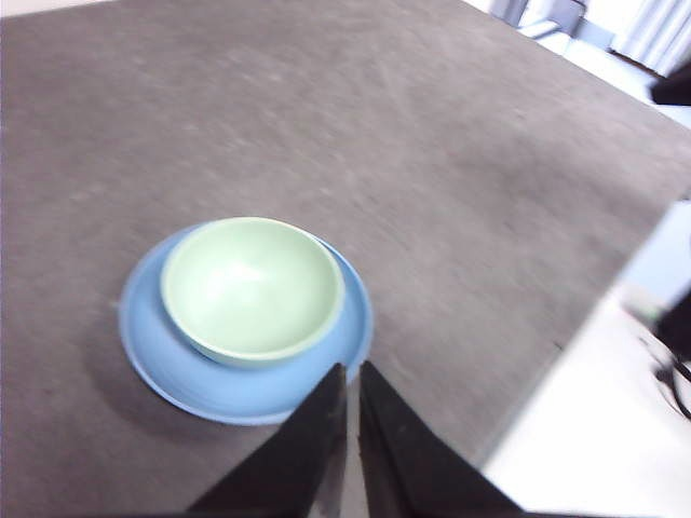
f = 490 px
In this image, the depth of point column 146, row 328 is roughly 0.38 m.
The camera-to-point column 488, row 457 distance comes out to 0.39 m.
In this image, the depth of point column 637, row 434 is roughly 0.43 m.
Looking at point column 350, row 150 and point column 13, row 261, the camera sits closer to point column 13, row 261.
